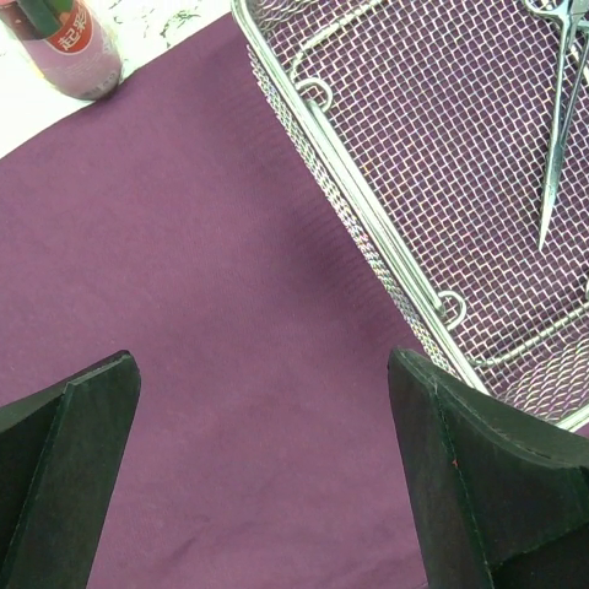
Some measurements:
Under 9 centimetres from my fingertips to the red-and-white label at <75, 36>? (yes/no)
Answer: no
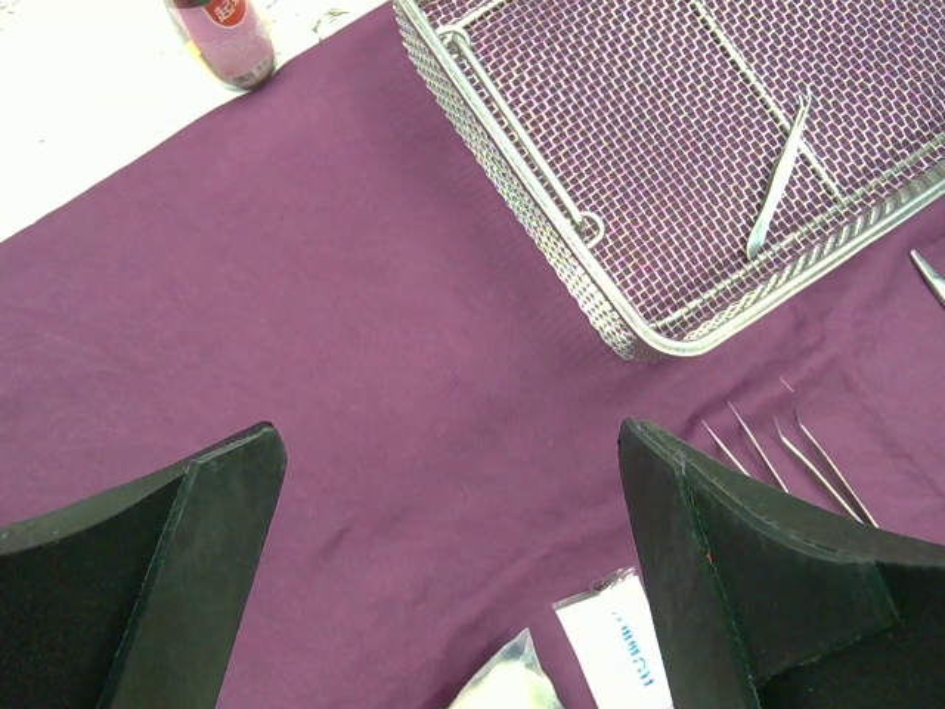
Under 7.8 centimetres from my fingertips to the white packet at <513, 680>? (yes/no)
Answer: no
